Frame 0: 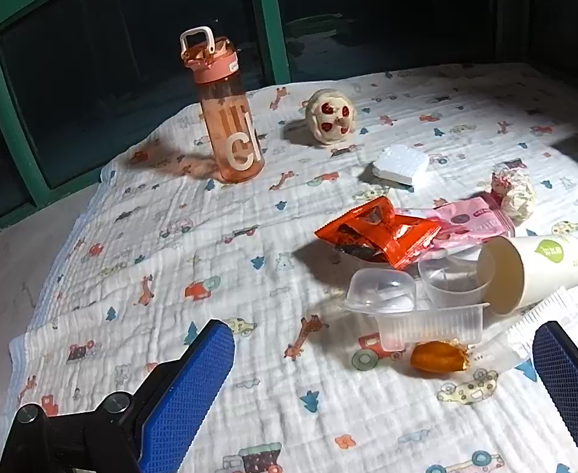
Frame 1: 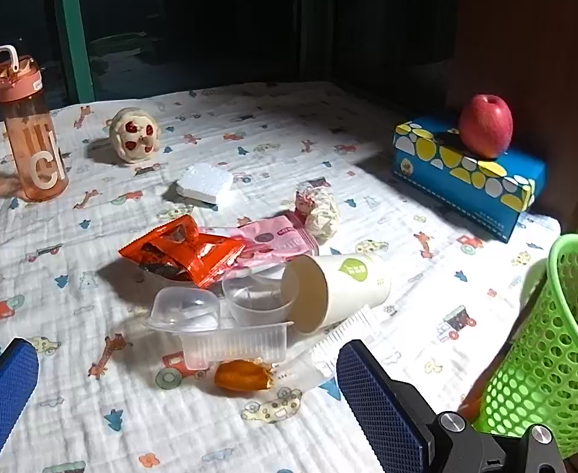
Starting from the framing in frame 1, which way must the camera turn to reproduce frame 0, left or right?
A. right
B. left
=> B. left
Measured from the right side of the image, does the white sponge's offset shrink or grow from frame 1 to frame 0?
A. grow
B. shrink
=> B. shrink
